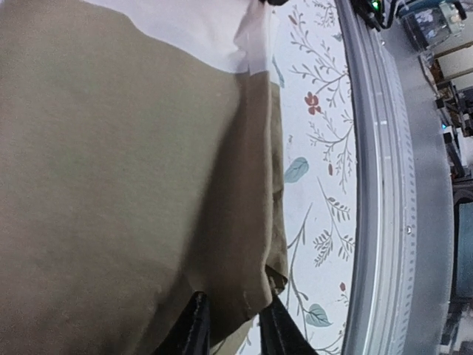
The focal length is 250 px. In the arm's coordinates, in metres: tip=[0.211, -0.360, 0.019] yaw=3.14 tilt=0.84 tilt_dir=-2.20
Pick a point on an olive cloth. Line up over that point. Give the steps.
Olive cloth: pixel (142, 151)
Going straight down, the gripper lands at: (235, 301)
Gap right in the picture ≈ -0.036 m
Gap up in the picture ≈ 0.060 m
Picture right, in the arm's axes = (cos(yaw), sin(yaw)) = (cos(3.14), sin(3.14)) = (-1.000, 0.002)
Picture up, in the arm's axes = (-sin(yaw), cos(yaw)) = (-0.002, -1.000)
Move = gap right × picture right + gap up × picture up = -0.036 × (-1.000, 0.002) + 0.060 × (-0.002, -1.000) = (0.036, -0.060) m
New position = tip + move = (0.211, -0.360) + (0.036, -0.060) = (0.247, -0.420) m
Length of the move = √(0.036² + (-0.060)²) = 0.070 m
Lined up before the move (within 0.02 m)? 0.070 ≥ 0.02, so no
